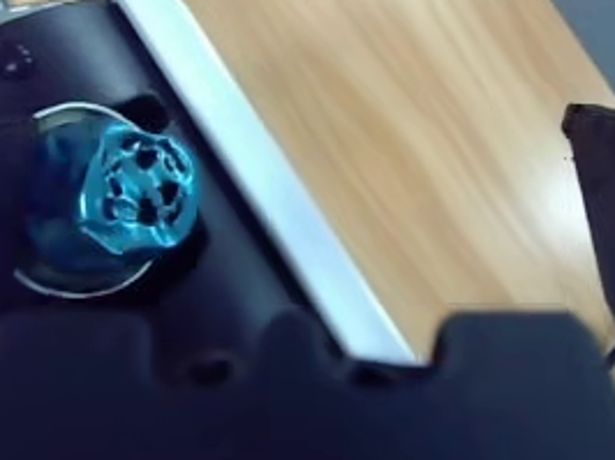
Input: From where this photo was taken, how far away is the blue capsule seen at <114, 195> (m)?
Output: It's 0.122 m away.
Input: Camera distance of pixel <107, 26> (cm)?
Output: Roughly 13.8 cm from the viewpoint.
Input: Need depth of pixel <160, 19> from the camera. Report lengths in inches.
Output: Maybe 5.8 in.
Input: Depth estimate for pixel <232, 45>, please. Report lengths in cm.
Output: Roughly 38.6 cm from the viewpoint.
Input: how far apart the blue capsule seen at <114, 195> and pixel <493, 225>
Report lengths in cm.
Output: Estimated: 33.5 cm.
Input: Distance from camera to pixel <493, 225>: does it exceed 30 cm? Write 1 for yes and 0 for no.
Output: 1
